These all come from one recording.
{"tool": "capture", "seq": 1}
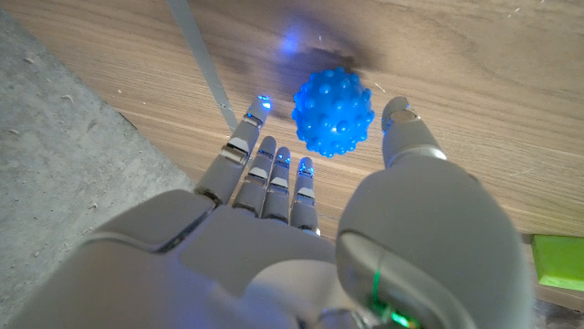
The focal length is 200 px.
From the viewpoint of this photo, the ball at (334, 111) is 12.9 centimeters away.
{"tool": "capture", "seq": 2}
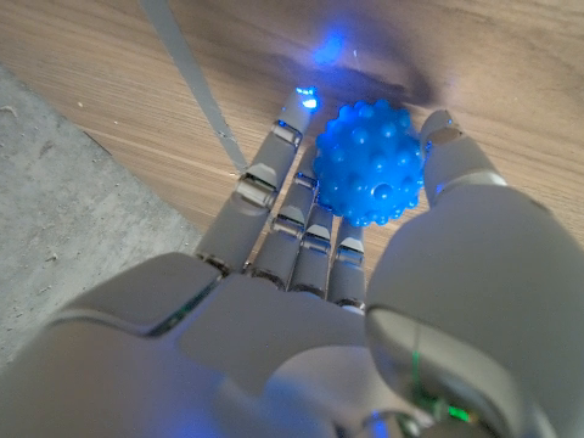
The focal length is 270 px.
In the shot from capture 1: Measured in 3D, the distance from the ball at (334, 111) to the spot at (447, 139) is 13.2 centimeters.
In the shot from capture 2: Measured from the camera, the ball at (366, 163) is 12.0 centimeters away.
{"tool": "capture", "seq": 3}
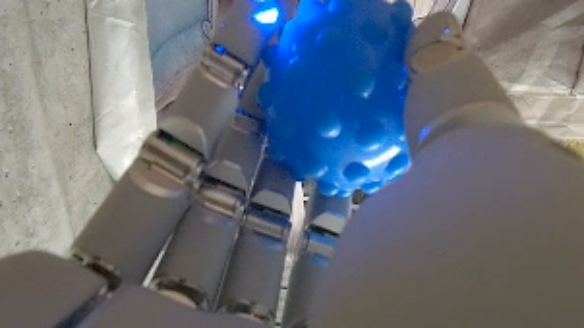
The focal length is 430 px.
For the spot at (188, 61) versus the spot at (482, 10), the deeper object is the spot at (188, 61).
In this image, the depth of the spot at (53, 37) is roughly 63.3 centimeters.
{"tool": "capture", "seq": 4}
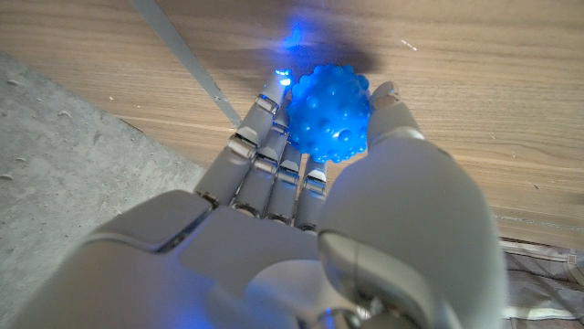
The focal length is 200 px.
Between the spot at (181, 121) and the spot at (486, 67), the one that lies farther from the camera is the spot at (181, 121).
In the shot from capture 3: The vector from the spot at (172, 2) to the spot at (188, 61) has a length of 9.8 centimeters.
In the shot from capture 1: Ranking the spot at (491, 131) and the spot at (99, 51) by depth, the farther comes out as the spot at (99, 51).
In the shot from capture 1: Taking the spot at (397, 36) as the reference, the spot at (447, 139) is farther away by 6.0 centimeters.
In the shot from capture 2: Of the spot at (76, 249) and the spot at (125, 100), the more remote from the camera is the spot at (76, 249).
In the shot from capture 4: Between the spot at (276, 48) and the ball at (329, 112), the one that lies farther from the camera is the spot at (276, 48).
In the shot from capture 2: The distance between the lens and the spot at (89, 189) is 40.3 centimeters.
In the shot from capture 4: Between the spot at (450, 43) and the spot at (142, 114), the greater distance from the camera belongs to the spot at (142, 114).
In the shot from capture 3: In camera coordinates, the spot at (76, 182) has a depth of 72.9 centimeters.
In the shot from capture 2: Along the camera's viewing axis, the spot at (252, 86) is 17.6 centimeters out.
